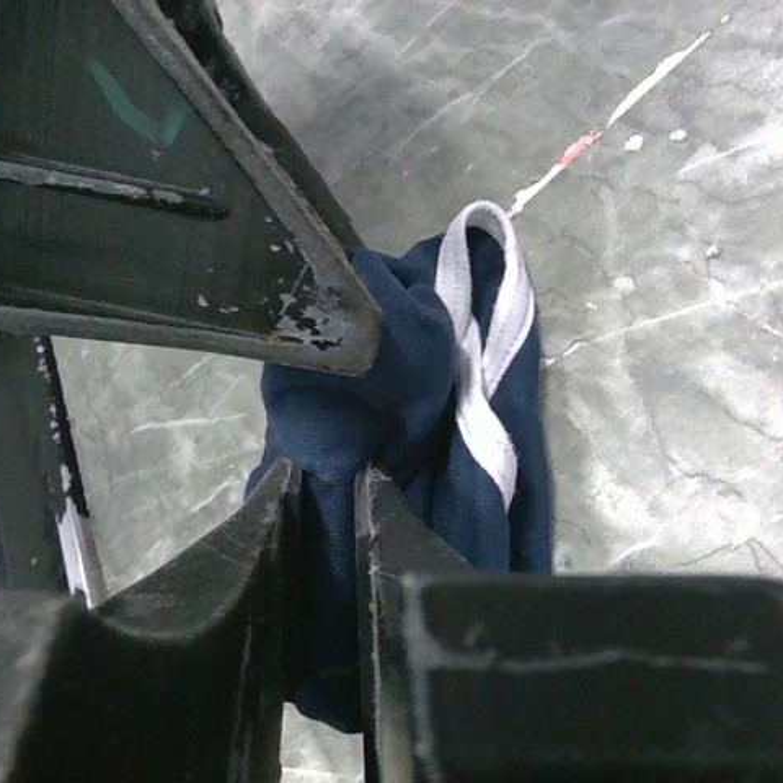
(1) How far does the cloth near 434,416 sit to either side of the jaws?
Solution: right 0.7 inches
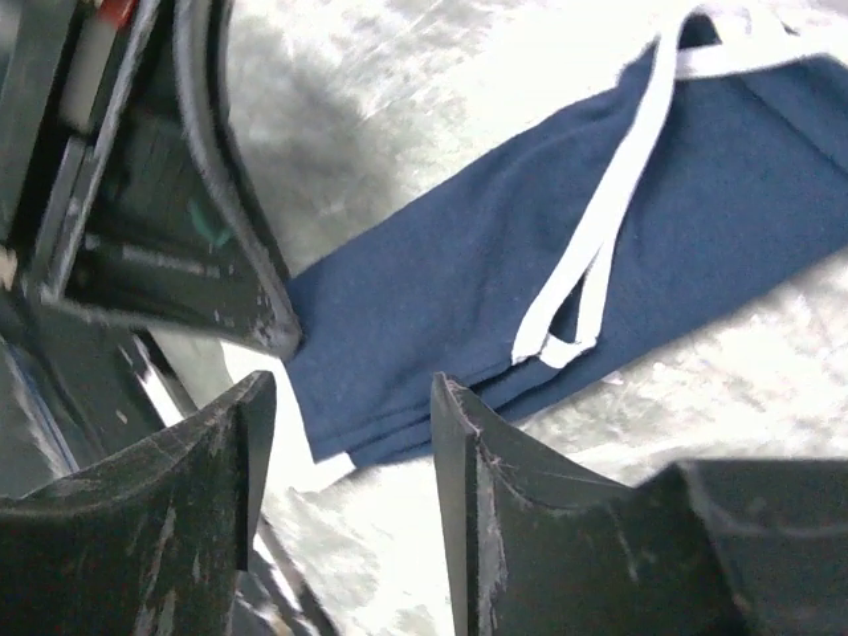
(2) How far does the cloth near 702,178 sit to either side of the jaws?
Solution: right 4.3 inches
